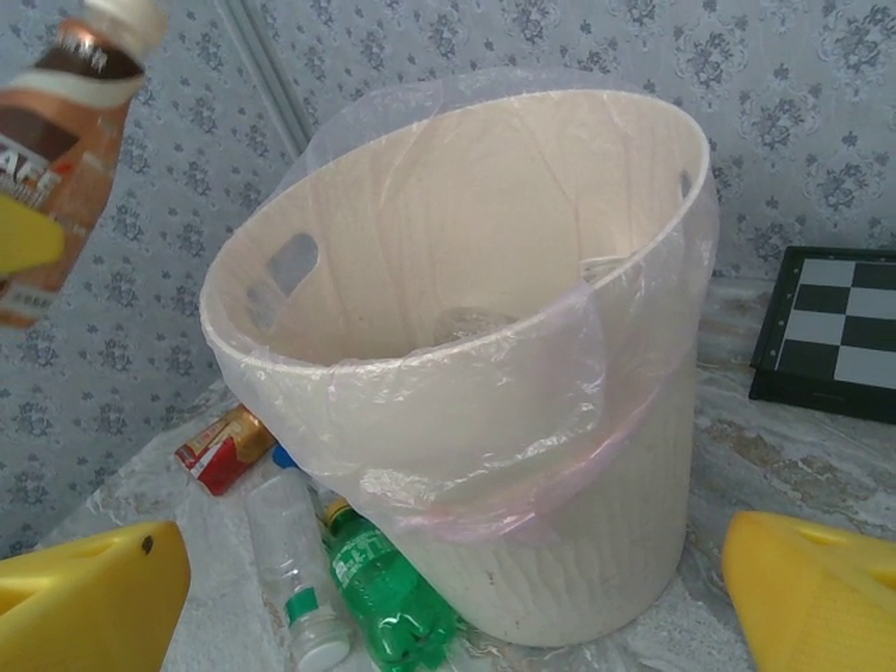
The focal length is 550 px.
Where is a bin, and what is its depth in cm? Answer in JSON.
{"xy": [518, 455], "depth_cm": 20.4}
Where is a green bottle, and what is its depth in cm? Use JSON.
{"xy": [409, 626], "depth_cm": 36.6}
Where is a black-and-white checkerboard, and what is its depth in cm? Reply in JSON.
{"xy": [829, 329], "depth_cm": 46.3}
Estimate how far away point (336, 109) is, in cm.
80.9
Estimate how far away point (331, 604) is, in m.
0.418
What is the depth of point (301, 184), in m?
0.366
